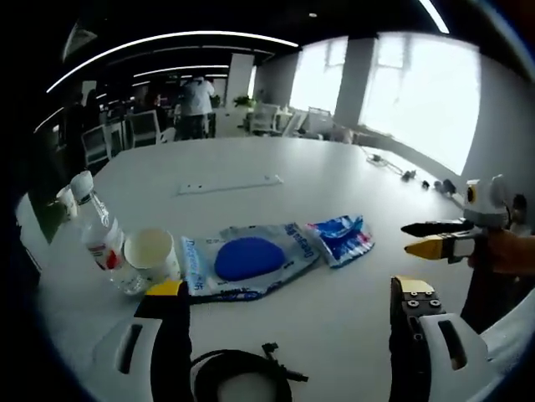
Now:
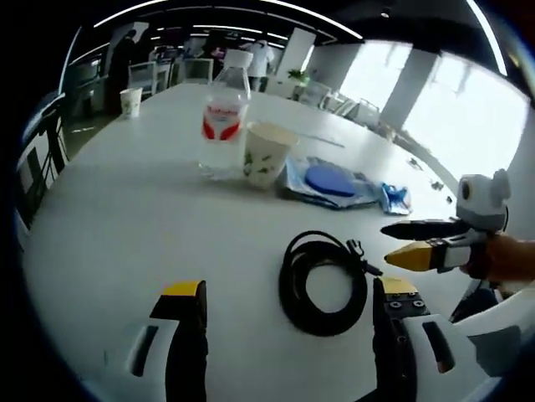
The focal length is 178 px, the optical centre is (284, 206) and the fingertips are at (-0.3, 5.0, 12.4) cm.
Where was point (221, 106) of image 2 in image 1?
[89, 245]
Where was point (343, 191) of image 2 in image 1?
[265, 266]
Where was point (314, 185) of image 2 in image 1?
[224, 275]
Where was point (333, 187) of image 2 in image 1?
[251, 266]
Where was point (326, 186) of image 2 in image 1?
[240, 269]
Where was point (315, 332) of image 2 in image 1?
out of view
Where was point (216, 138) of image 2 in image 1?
[106, 268]
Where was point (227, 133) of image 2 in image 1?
[112, 262]
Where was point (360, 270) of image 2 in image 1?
[281, 376]
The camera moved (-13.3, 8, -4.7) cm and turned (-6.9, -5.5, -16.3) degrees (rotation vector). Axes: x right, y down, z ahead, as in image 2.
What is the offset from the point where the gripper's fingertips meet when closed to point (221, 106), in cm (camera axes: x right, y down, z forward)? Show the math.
In image 1: (89, 245)
Lens distortion: too large to triangulate
Estimated depth ≈ 16.7 cm
Right of the camera ≈ -7.0 cm
Down from the camera ≈ -11.1 cm
From the fingertips = (right, down, depth) - fingertips = (-7.0, -11.1, 16.7) - (-0.3, 5.0, 12.4) = (-6.7, -16.1, 4.3) cm
Between the fingers? no
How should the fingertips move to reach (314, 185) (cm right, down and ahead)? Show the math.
In image 1: (224, 275)
Lens distortion: too large to triangulate
Estimated depth ≈ 29.2 cm
Right of the camera = (x - centre x) * depth / focal length = (314 - 284) * 29.2 / 178 = 4.9 cm
Down from the camera = (y - centre y) * depth / focal length = (185 - 206) * 29.2 / 178 = -3.4 cm
From the fingertips = (right, down, depth) - fingertips = (4.9, -3.4, 29.2) - (-0.3, 5.0, 12.4) = (5.2, -8.4, 16.8) cm
Between the fingers? no
